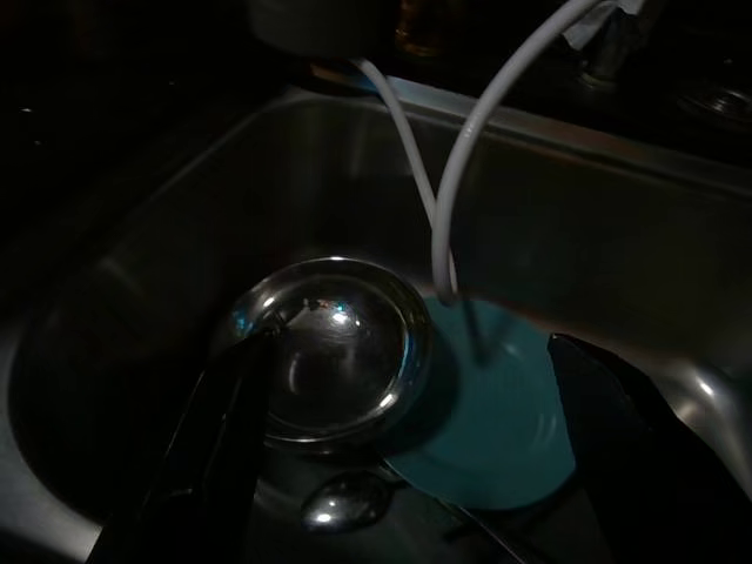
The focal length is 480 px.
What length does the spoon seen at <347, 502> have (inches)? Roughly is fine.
Approx. 3 in
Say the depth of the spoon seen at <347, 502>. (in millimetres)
Approx. 374 mm
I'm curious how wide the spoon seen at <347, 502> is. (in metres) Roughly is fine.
Approx. 0.04 m
